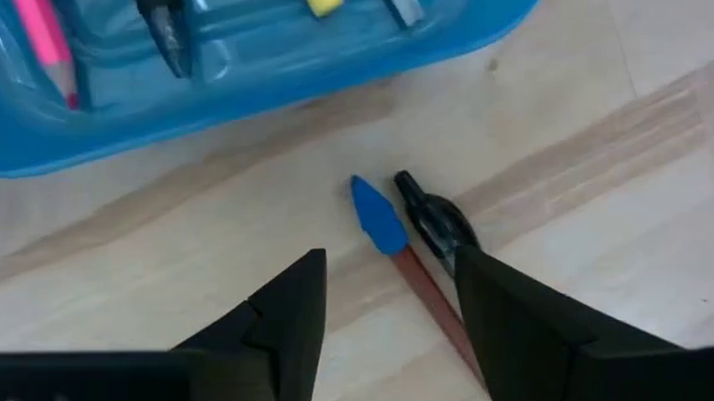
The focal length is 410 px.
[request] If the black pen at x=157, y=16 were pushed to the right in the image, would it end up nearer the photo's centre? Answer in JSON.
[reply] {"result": "yes"}
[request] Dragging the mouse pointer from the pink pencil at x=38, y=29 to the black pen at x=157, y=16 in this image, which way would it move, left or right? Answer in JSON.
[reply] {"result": "right"}
